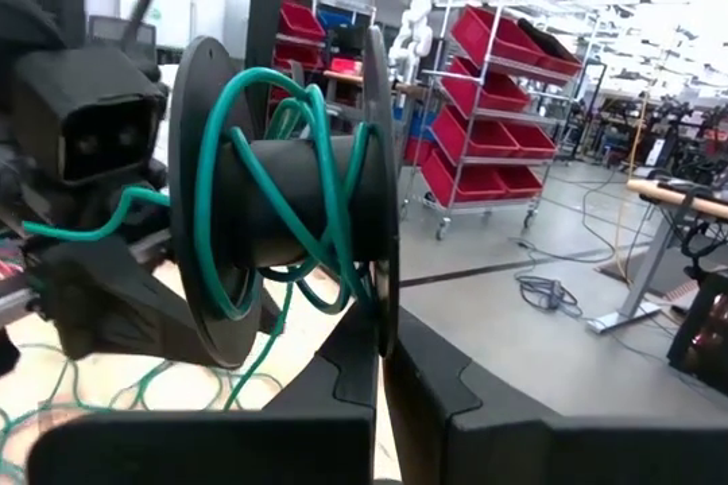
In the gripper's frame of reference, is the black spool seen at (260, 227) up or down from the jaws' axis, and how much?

Shift 22 mm up.

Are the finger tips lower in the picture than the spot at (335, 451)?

No.

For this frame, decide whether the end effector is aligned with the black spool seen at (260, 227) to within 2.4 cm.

No

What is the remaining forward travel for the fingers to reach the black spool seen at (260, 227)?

7 mm ahead.

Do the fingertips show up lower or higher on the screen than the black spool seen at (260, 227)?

The fingertips are lower in the camera image.

